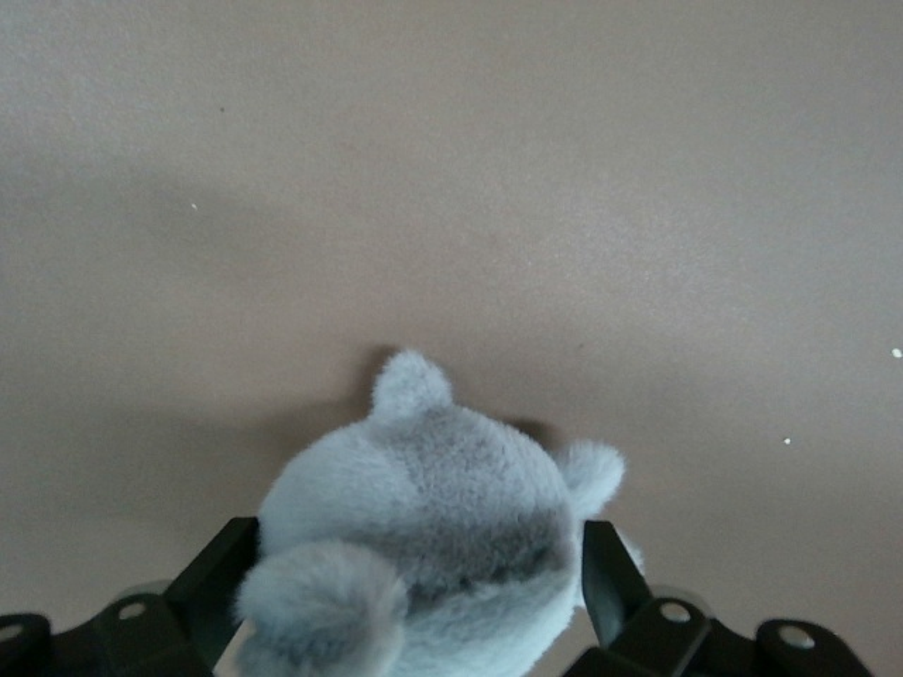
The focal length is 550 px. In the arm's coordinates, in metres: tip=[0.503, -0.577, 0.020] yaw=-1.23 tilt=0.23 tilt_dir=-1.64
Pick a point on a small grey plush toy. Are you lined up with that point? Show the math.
Small grey plush toy: pixel (423, 522)
Spot straight below the gripper: (421, 551)
Gap right in the image ≈ -0.003 m
Gap up in the image ≈ 0.027 m
Image right, in the arm's axes = (cos(yaw), sin(yaw)) = (cos(-1.23), sin(-1.23)) = (0.334, -0.942)
Image up, in the arm's axes = (-sin(yaw), cos(yaw)) = (0.942, 0.334)
Move = gap right × image right + gap up × image up = -0.003 × (0.334, -0.942) + 0.027 × (0.942, 0.334) = (0.024, 0.012) m
New position = tip + move = (0.503, -0.577) + (0.024, 0.012) = (0.527, -0.565) m
Distance to move = √(0.024² + 0.012²) = 0.027 m
Lined up (within 0.02 m)? 0.027 ≥ 0.02, so no
